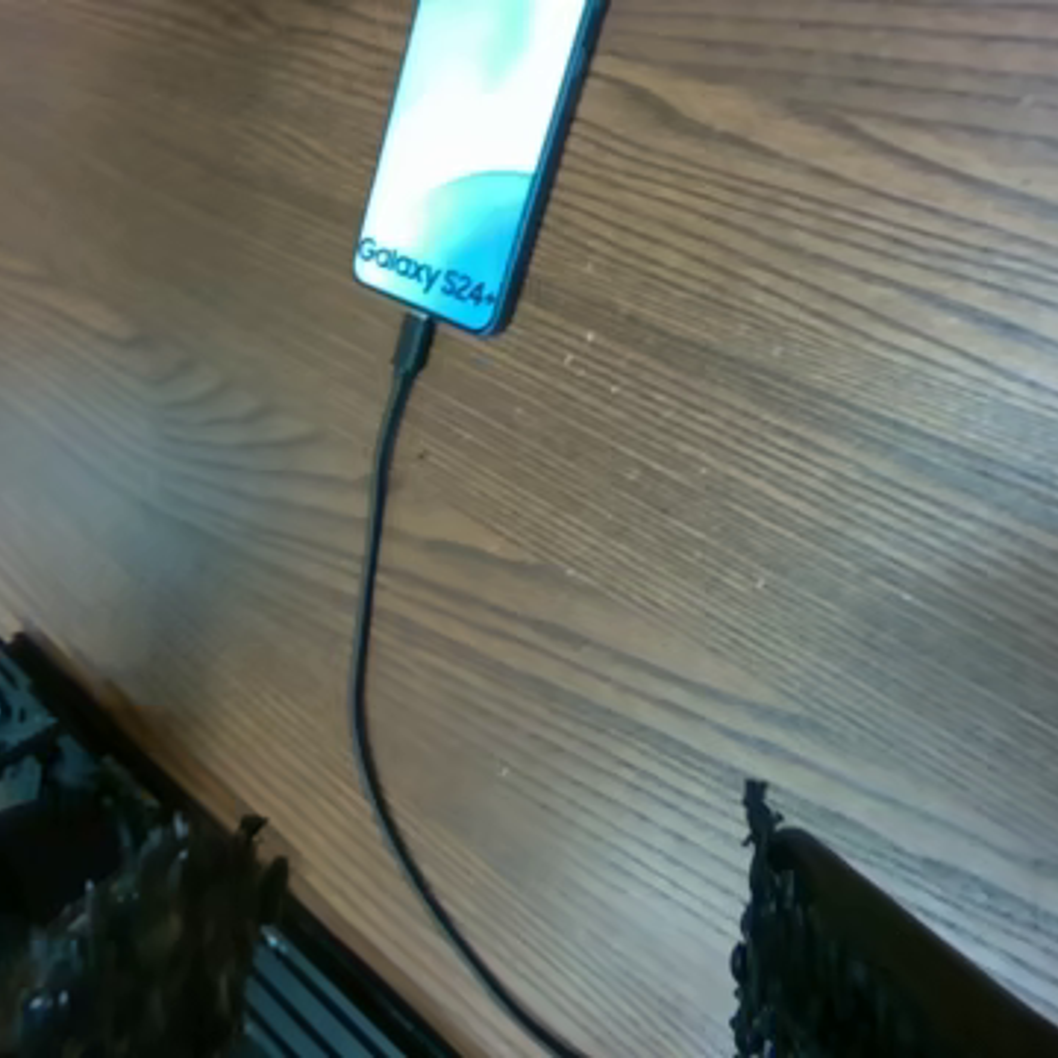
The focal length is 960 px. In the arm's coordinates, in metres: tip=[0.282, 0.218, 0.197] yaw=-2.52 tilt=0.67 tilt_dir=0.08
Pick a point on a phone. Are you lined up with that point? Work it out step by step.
Phone: at (495, 63)
Spot straight below the gripper: (930, 589)
Error right in the image ≈ -0.144 m
Error up in the image ≈ 0.167 m
Image right, in the arm's axes = (cos(yaw), sin(yaw)) = (cos(-2.52), sin(-2.52)) = (-0.813, -0.582)
Image up, in the arm's axes = (-sin(yaw), cos(yaw)) = (0.582, -0.813)
Move = error right · image right + error up · image up = -0.144 · (-0.813, -0.582) + 0.167 · (0.582, -0.813) = (0.214, -0.052) m
Goal = tip + move = (0.282, 0.218) + (0.214, -0.052) = (0.496, 0.166) m
Distance to move = √(0.214² + (-0.052)²) = 0.220 m
Lined up (within 0.02 m)? 0.220 ≥ 0.02, so no
